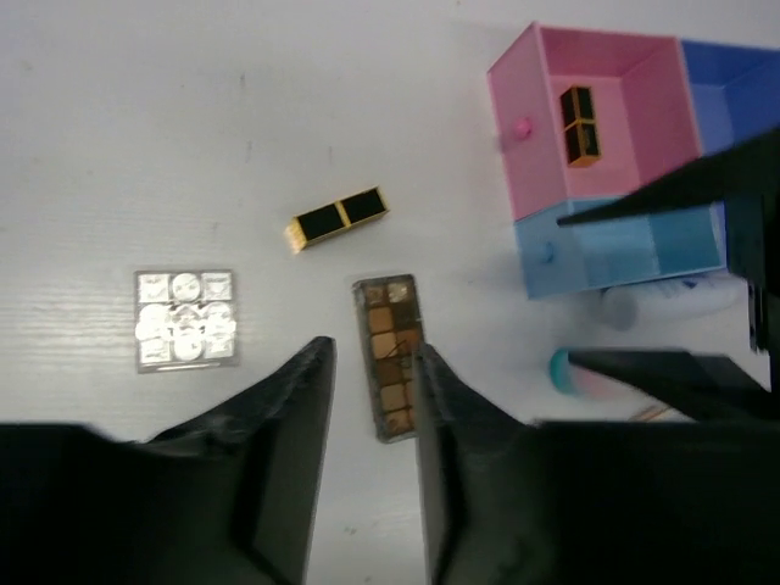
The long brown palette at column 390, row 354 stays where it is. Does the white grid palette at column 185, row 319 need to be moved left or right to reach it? right
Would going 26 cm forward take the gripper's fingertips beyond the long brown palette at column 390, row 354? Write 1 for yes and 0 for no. 1
